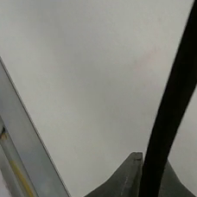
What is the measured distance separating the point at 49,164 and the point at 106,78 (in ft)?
0.267

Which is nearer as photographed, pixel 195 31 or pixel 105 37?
pixel 195 31

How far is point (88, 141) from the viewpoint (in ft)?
0.853

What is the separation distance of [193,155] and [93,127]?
0.079 metres

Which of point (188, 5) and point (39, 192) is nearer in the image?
point (39, 192)

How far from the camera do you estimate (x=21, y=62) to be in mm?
301

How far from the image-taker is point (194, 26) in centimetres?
6.6

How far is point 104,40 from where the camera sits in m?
0.297

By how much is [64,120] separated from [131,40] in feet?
0.290

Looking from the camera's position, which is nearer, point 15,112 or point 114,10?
point 15,112

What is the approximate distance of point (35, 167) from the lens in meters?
0.262

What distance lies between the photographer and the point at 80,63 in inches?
11.46

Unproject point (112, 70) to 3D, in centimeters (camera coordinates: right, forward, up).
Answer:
(1.2, 28.3, 2.3)

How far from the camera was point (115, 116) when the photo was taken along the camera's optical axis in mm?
265

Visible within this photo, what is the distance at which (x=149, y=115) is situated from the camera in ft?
0.854

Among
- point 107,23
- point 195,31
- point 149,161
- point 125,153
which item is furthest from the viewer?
point 107,23

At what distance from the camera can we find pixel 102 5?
0.314 m

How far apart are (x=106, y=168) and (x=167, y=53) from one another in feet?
0.356

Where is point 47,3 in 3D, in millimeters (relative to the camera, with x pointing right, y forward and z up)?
(-44, 324, 85)

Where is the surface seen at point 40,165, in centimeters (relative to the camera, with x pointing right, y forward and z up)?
(-4.3, 26.1, -5.0)

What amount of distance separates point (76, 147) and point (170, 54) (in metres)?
0.108

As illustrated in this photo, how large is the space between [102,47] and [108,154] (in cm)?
9.4

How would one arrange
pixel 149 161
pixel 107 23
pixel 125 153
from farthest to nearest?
pixel 107 23 → pixel 125 153 → pixel 149 161
